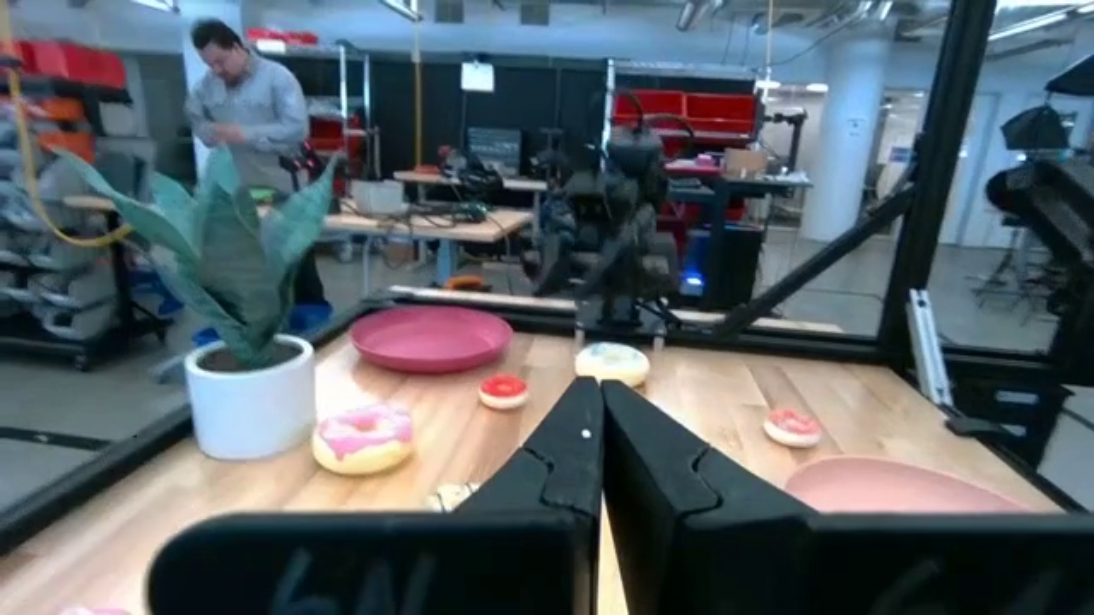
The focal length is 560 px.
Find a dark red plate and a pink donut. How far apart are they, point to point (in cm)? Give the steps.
Dark red plate: pixel (423, 340), depth ≈ 69.9 cm
Pink donut: pixel (363, 441), depth ≈ 43.2 cm
Gap across the image ≈ 6.7 cm
Depth gap = 69.9 − 43.2 = 26.7 cm
Straight-line distance = √(gap across the image² + depth gap²) = √(6.7² + 26.7²) = 27.5 cm
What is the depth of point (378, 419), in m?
0.466
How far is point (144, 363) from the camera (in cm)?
273.4
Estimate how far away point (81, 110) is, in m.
2.529
